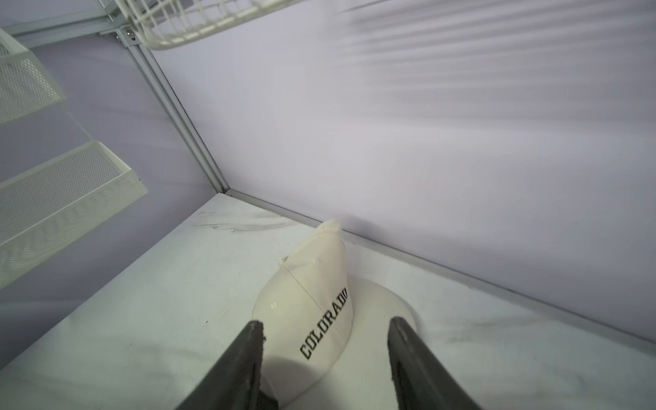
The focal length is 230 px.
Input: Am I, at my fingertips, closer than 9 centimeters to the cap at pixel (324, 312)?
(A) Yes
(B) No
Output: (B)
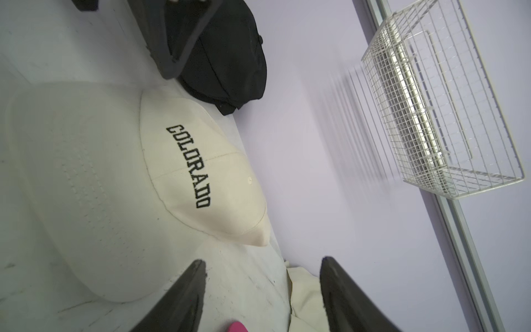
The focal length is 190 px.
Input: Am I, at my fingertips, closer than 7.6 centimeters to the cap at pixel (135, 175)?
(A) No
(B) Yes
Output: (A)
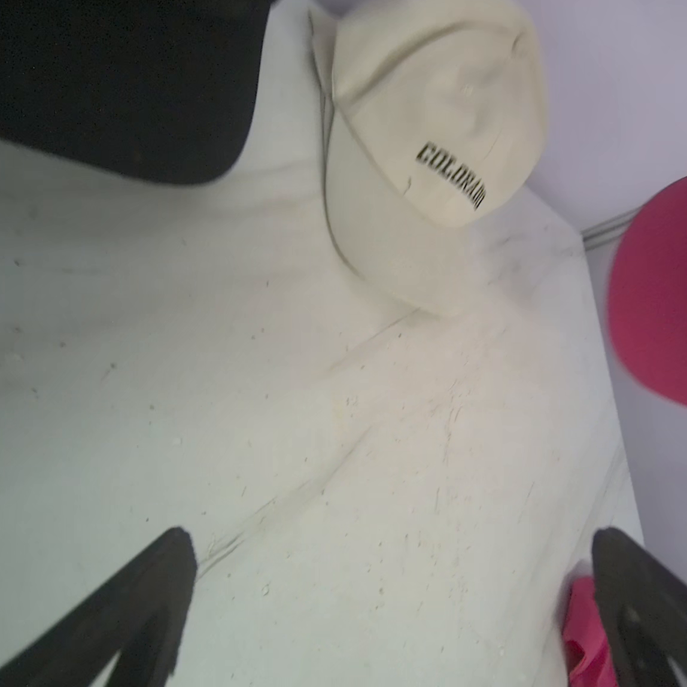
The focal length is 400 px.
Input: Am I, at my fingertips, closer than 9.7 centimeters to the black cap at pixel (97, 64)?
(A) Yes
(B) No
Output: (B)
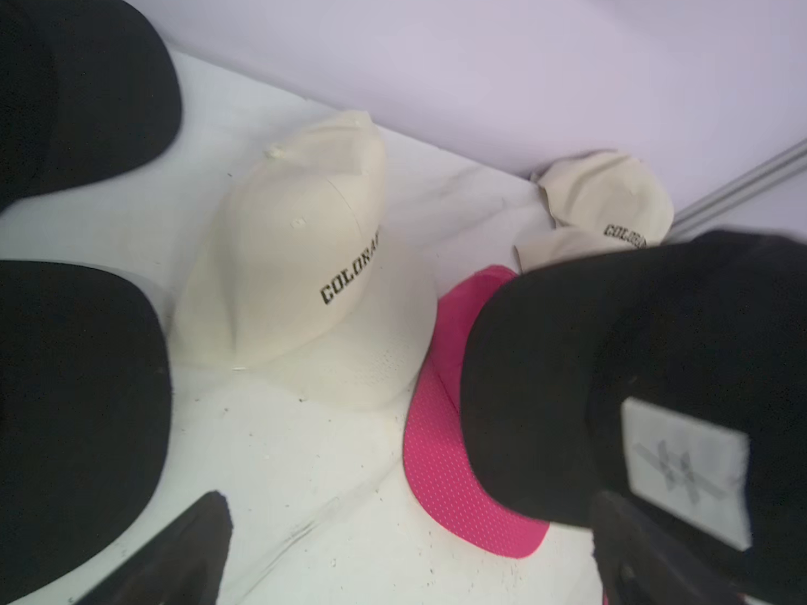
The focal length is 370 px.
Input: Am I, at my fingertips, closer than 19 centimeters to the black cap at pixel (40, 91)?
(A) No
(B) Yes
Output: (A)
